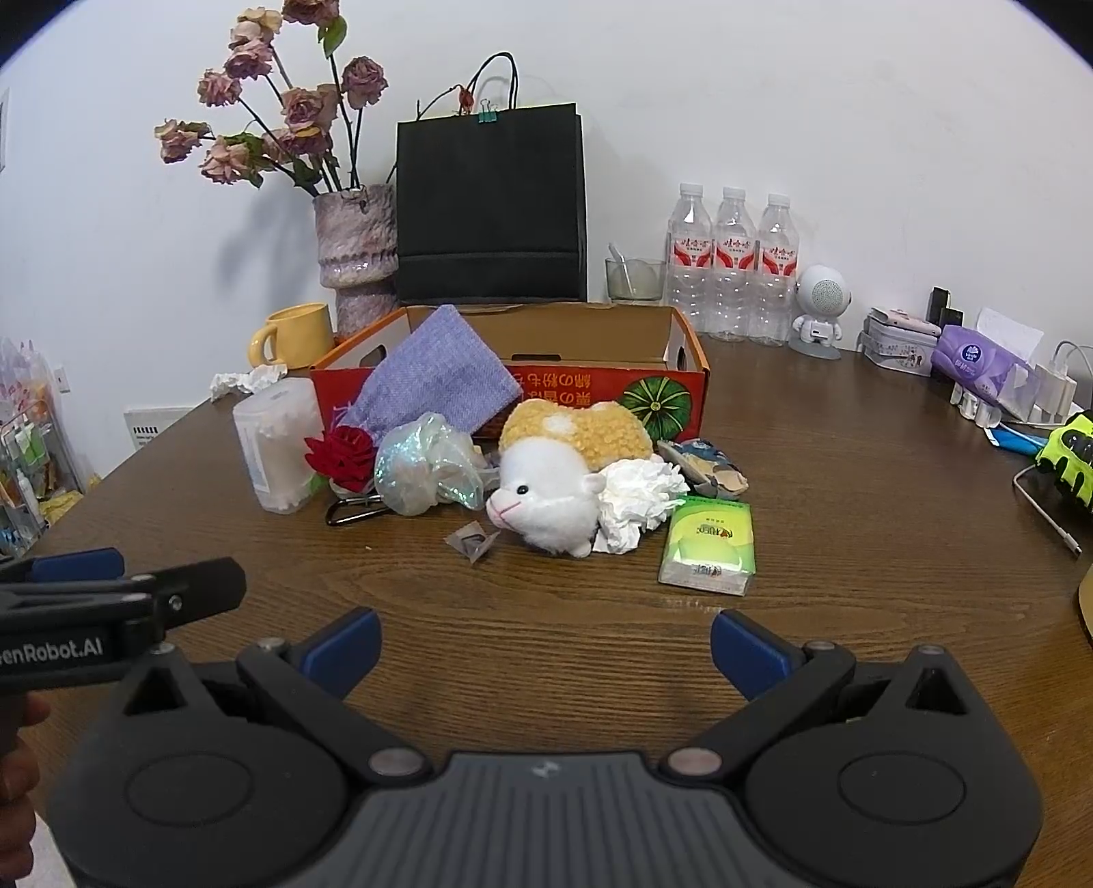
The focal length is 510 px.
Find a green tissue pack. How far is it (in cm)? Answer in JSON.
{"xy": [711, 541], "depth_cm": 27.7}
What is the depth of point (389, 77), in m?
0.579
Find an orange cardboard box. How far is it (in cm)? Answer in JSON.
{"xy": [567, 352], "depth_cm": 59.8}
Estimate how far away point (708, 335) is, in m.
0.707
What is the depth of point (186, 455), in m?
0.447
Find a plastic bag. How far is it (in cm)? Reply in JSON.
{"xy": [427, 464], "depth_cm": 30.9}
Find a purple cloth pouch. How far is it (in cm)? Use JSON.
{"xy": [442, 368], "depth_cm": 37.1}
